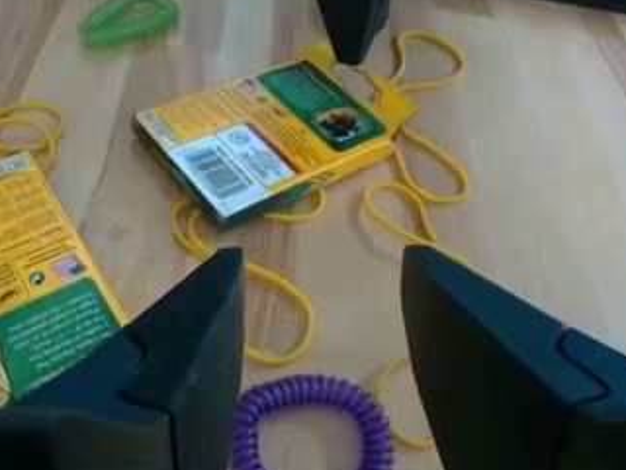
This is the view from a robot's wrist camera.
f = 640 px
What's the distance from the claw tips to the purple coil at (310, 433)? Reply in plain English.
=> Roughly 122 mm.
